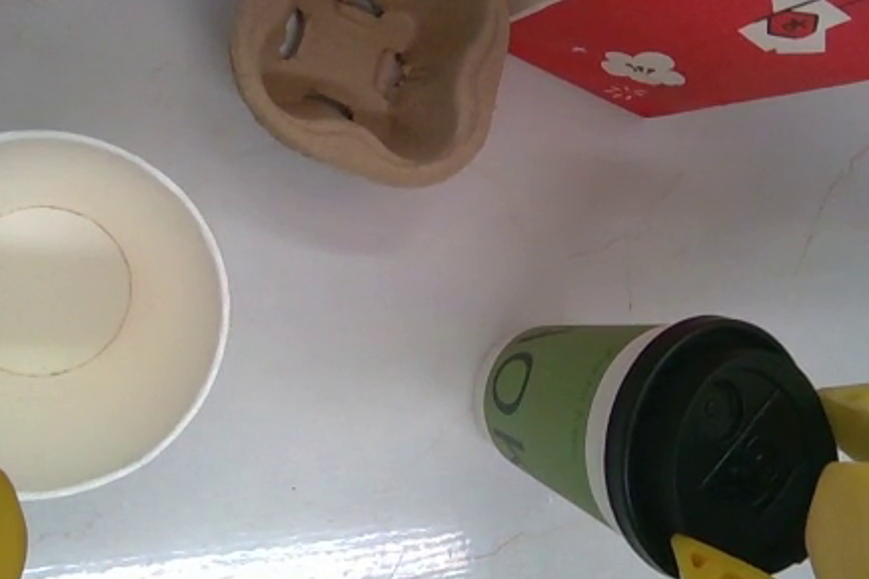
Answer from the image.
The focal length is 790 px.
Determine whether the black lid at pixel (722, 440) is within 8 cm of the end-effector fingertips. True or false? False
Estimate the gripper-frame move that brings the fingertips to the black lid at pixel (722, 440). Right: 9.9 cm / down: 9.9 cm / forward: 12.3 cm
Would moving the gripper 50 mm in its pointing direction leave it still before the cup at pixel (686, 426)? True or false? True
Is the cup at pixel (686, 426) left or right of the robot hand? Right
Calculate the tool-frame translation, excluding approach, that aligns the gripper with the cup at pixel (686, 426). Right: 8.6 cm / down: 9.1 cm
